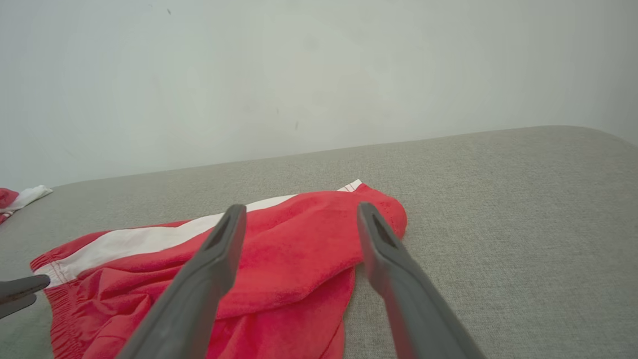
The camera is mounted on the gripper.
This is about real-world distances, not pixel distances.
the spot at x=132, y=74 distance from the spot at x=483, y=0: 0.671 m.
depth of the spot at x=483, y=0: 0.472 m.
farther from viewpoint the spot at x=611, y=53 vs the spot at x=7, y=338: The spot at x=611, y=53.
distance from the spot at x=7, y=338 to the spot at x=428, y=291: 0.352 m.
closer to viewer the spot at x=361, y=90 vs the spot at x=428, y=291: The spot at x=428, y=291.
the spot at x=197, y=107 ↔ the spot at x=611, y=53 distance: 0.782 m.
